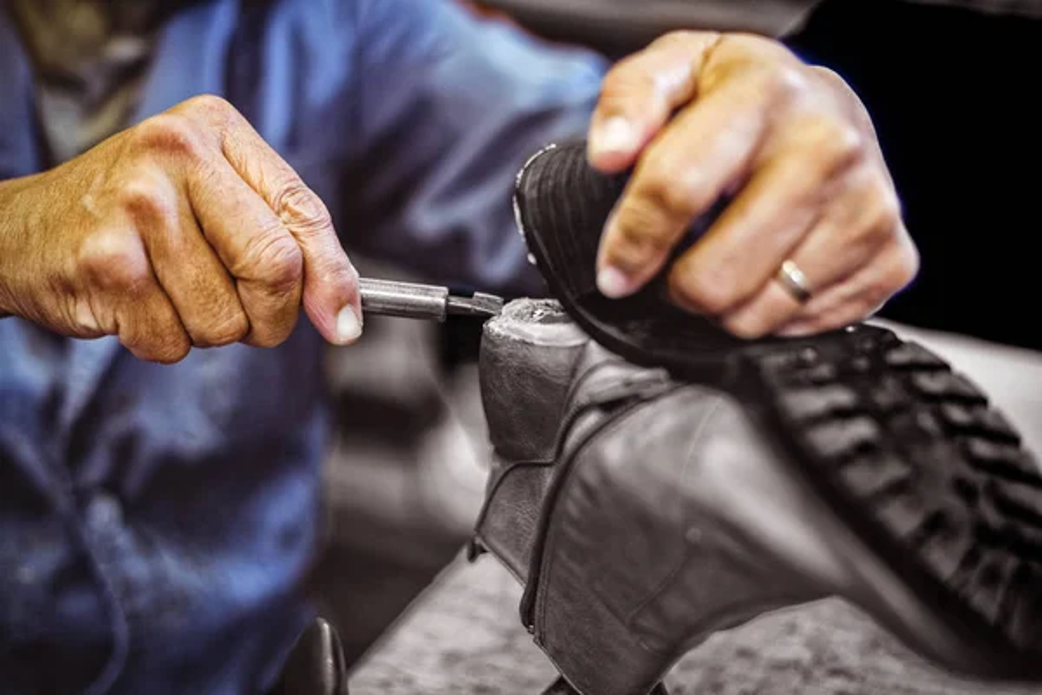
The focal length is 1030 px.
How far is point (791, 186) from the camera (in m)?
0.281
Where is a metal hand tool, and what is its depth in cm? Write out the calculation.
Position in the image: (424, 301)
Edge pixels: (362, 296), (502, 308)
Span in the image = sqrt((502 - 362)**2 + (308 - 296)**2) = 141 px
True span ~ 4.8 cm
Depth = focal length * true span / span in the image = 1030 * 4.8 / 141 = 35.1 cm
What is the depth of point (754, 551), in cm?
26.7
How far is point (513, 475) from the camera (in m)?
0.345
